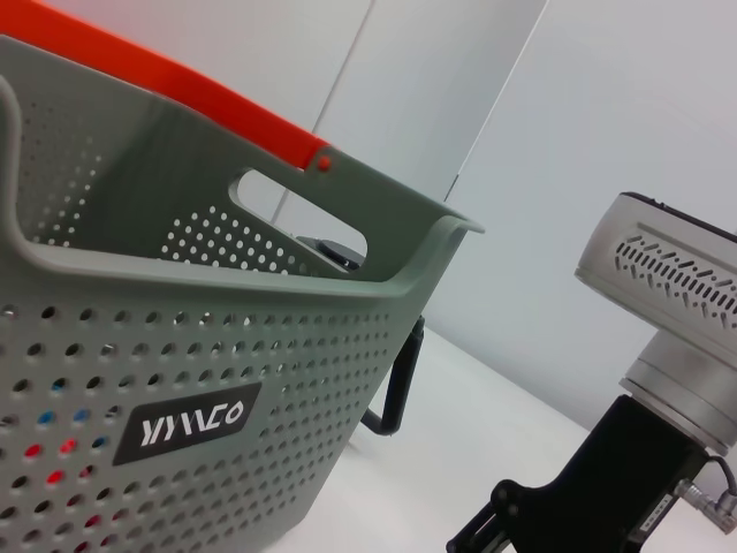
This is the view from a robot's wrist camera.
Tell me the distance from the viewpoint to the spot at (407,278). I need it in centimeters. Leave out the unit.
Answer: 30.6
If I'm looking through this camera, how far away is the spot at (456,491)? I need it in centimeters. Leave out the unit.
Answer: 53.2
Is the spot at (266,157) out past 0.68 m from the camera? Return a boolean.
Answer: false
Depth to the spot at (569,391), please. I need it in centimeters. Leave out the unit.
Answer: 93.0
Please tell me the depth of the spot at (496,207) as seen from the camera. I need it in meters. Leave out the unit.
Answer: 0.954
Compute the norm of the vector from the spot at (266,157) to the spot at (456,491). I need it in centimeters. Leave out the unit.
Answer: 28.5
